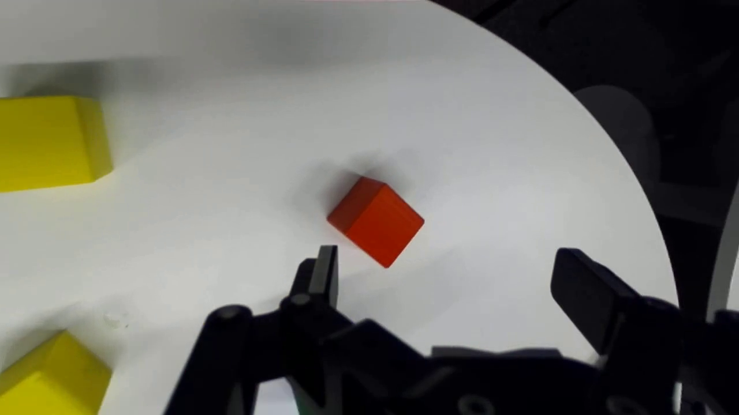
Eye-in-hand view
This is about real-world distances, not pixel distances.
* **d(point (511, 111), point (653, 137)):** 1417 mm
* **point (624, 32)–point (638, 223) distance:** 1220 mm
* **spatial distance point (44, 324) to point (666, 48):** 1848 mm
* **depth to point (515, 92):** 391 mm
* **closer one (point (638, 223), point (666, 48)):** point (638, 223)
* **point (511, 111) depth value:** 394 mm
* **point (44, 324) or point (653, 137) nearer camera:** point (44, 324)
